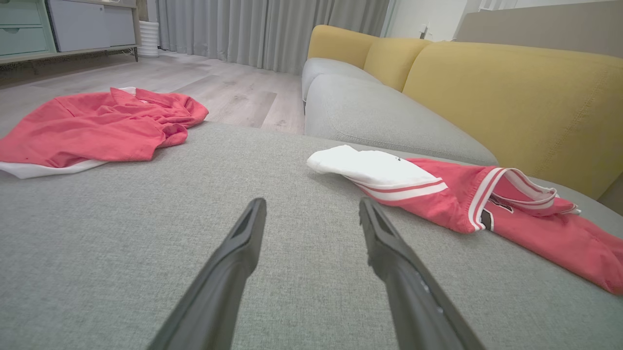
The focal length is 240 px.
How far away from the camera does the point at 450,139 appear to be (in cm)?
70.5

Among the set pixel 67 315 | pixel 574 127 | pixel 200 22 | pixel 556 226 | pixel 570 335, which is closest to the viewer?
pixel 67 315

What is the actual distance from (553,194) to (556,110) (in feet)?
1.849

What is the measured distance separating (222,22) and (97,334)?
392.6 centimetres

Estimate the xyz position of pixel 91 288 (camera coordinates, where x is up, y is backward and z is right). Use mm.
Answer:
(-69, -151, -147)

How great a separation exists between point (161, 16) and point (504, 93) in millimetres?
4010

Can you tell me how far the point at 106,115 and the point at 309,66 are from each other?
6.586ft

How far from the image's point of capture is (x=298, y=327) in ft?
0.516

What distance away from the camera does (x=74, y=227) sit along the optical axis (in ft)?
0.603

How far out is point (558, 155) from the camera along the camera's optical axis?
2.030ft

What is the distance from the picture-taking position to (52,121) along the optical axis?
313 millimetres

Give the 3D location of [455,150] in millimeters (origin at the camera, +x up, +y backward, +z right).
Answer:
(101, -671, 410)

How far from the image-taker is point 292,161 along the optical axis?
331 mm

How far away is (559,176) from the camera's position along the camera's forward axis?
2.087 ft

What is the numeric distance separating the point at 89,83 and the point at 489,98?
232.4cm

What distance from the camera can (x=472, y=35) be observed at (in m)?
1.427

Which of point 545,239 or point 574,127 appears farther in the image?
point 574,127

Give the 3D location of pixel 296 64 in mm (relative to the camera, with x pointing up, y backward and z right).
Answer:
(1757, -3426, -225)

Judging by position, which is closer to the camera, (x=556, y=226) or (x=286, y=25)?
(x=556, y=226)

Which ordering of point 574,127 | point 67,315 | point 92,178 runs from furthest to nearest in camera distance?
point 574,127 > point 92,178 > point 67,315

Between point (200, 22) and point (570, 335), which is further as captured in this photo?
point (200, 22)

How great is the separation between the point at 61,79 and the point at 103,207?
2.138m

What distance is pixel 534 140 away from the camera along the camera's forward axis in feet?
2.168
